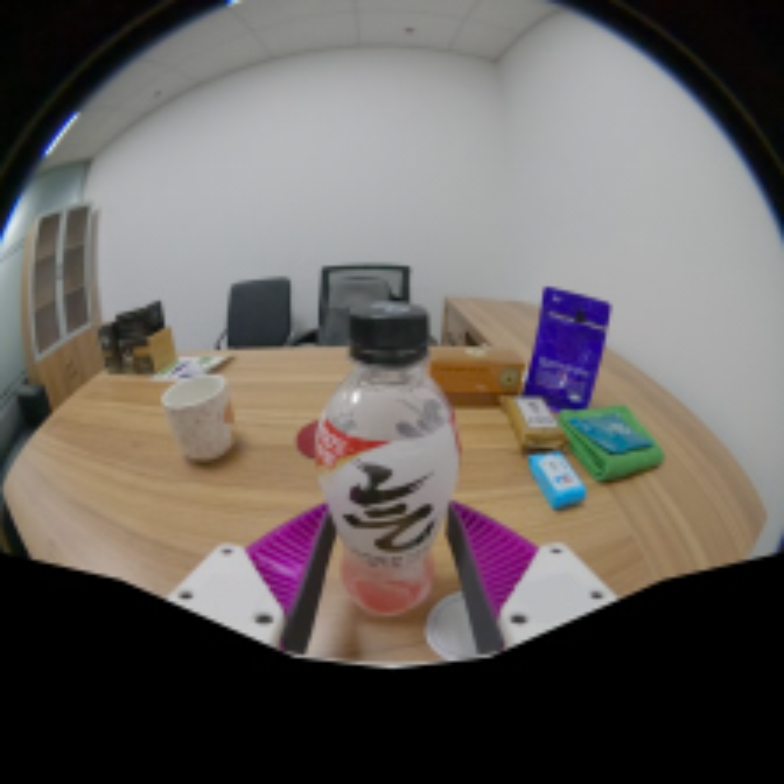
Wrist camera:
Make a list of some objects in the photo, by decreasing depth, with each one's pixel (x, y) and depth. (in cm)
- black office chair: [260, 309]; 145.9 cm
- black office chair: [344, 288]; 123.6 cm
- wooden cabinet: [467, 320]; 102.3 cm
- brown cardboard box: [155, 351]; 56.1 cm
- brown cardboard box: [467, 376]; 44.8 cm
- purple pouch bag: [565, 365]; 43.8 cm
- dark red round coaster: [306, 439]; 38.5 cm
- gold snack packet: [530, 418]; 37.8 cm
- teal packet: [607, 432]; 34.3 cm
- green cloth: [596, 460]; 31.2 cm
- blue small packet: [551, 470]; 30.1 cm
- white paper cup: [197, 411]; 29.0 cm
- white round lid: [449, 631]; 16.8 cm

